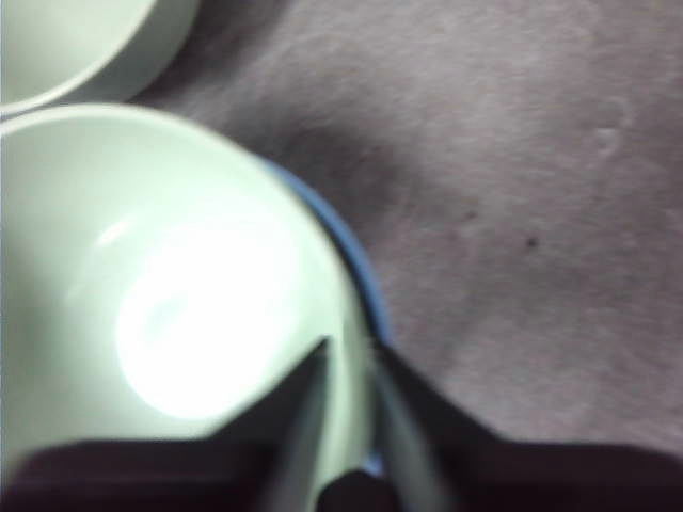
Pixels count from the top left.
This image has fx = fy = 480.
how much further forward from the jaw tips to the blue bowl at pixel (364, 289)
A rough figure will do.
Roughly 0.02 metres
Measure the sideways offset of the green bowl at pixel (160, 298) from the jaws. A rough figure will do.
0.07 metres to the left
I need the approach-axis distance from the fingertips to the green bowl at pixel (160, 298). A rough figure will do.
Roughly 0.04 metres
